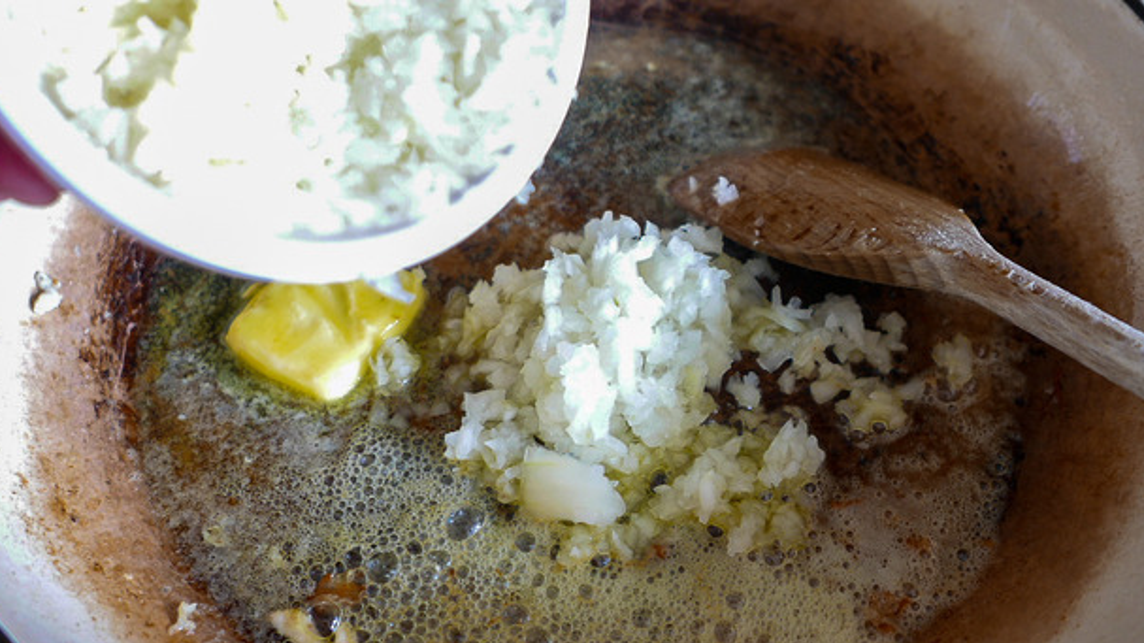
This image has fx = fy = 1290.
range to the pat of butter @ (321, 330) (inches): 13
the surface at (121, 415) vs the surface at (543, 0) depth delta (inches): 2
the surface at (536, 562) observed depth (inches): 13
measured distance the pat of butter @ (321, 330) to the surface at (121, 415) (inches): 2
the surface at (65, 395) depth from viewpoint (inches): 13
